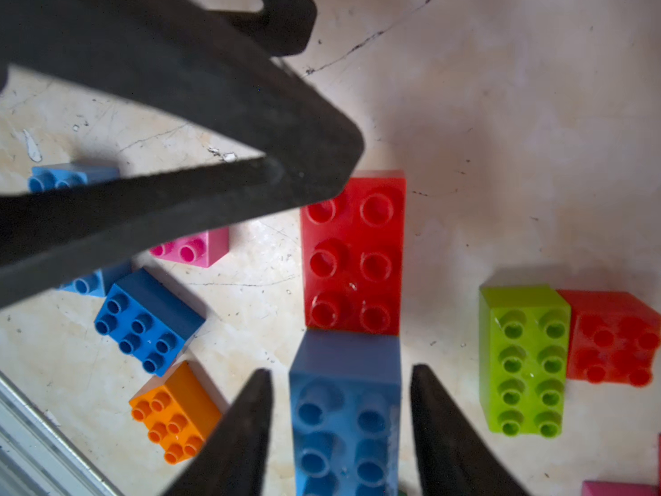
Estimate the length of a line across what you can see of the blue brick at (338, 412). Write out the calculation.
Real size ~ 2.9 cm
Opposite edges: (291, 412), (399, 412)
Size in the image = 399 - 291 = 108 px
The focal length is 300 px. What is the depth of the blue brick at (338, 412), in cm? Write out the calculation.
Distance from the camera = focal length * real size / size in the image = 300 * 2.9 / 108 = 8.1 cm
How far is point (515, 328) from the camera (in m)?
0.132
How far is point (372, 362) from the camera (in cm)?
8.5
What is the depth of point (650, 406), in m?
0.152
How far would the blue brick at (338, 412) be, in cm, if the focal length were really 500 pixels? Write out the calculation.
Distance from the camera = focal length * real size / size in the image = 500 * 2.9 / 108 = 13.4 cm
